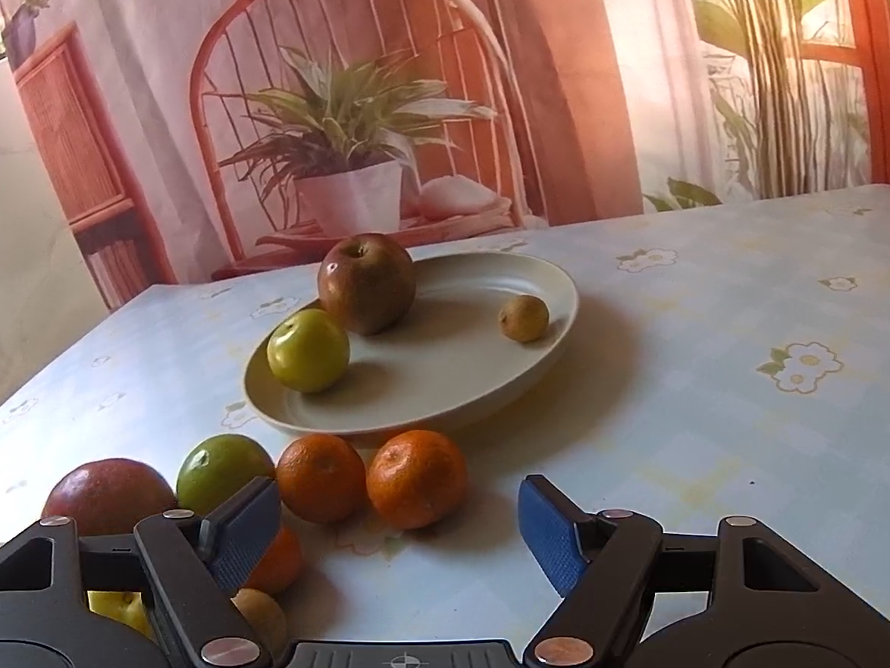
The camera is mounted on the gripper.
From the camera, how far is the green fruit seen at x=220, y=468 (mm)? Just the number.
223

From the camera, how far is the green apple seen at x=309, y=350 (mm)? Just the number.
309

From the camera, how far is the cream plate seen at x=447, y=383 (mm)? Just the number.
297

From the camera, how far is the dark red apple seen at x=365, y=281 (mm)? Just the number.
344

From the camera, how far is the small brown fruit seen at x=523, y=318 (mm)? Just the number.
298

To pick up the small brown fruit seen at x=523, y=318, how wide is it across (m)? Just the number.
0.028

